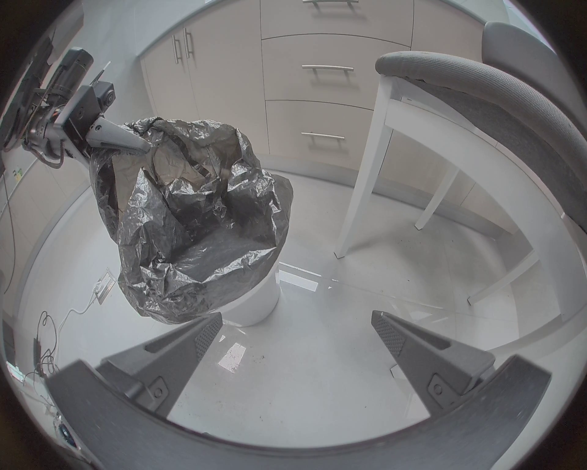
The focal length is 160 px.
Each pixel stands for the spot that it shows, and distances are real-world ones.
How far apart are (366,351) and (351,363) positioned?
0.044 metres

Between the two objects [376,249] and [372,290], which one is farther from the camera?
[376,249]

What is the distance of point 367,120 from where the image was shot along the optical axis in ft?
1.352

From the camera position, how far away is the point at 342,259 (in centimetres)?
44.4

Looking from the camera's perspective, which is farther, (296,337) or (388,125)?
(296,337)

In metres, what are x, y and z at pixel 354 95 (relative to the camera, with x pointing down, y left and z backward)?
(-0.426, -0.183, -0.369)

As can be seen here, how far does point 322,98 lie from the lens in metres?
0.409

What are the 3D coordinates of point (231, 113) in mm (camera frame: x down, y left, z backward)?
(-506, 258, -536)

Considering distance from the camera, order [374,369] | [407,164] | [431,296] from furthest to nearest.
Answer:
[407,164] → [431,296] → [374,369]

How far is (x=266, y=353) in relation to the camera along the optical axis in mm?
295

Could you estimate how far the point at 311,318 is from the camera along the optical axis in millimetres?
347

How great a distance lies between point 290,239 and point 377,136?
361 millimetres

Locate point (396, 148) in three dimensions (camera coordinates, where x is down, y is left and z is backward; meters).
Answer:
(-0.293, -0.344, -0.439)

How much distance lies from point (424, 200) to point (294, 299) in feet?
2.080

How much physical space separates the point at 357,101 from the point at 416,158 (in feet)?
0.896

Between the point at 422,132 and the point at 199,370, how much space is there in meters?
0.569

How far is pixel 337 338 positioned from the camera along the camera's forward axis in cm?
31.4

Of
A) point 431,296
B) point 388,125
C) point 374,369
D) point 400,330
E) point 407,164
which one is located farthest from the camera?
point 407,164

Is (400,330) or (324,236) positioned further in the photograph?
(324,236)

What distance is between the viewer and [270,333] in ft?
1.064

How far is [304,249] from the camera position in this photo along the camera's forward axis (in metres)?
0.468

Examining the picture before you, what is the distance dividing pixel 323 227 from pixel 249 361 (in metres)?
0.426

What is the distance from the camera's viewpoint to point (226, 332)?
32.2 cm
